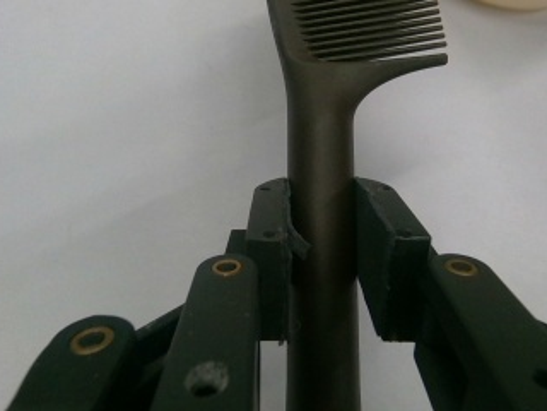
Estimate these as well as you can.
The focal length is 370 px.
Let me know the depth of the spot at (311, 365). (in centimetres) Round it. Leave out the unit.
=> 8
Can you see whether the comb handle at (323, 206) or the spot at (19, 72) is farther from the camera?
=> spot at (19, 72)
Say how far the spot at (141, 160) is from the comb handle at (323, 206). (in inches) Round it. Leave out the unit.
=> 4
